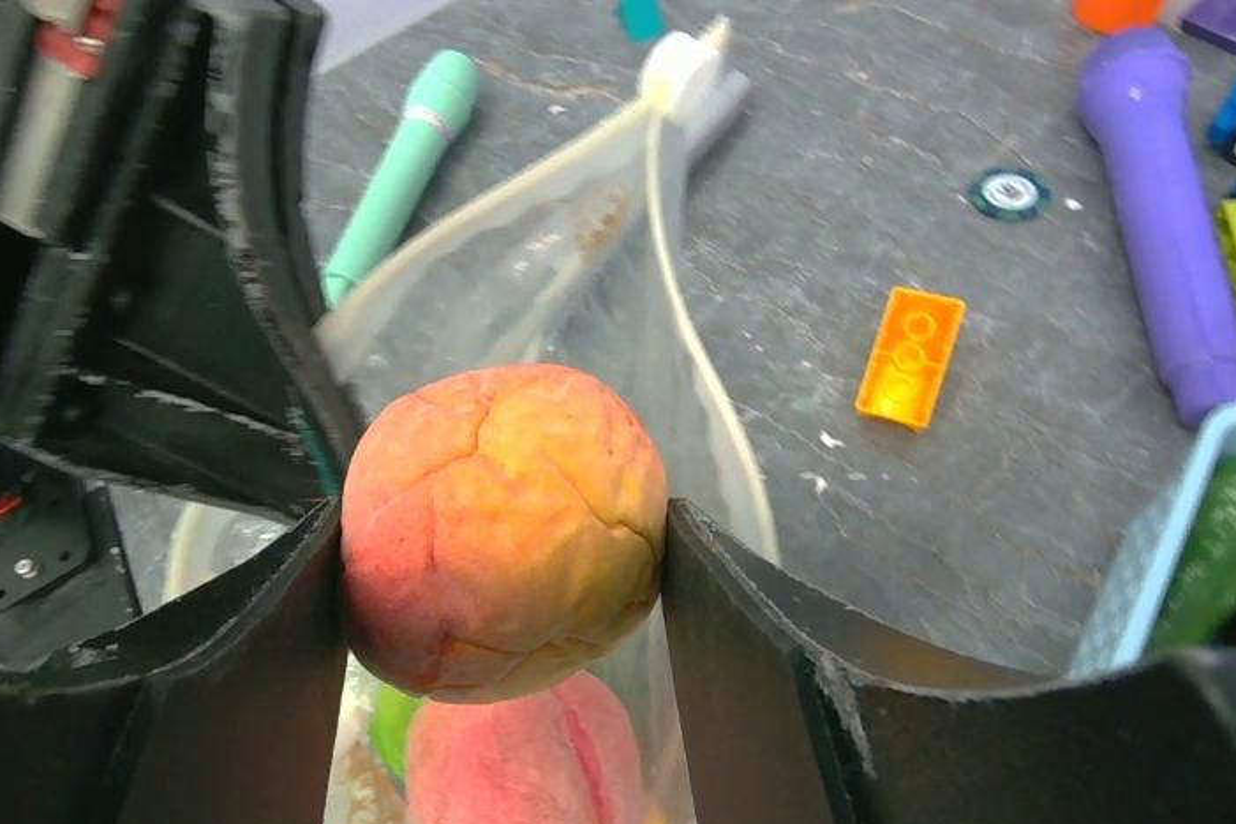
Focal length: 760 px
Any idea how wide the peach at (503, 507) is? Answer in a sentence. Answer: It's about 5.3 centimeters across.
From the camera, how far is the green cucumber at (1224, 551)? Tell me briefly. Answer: About 26.6 centimeters.
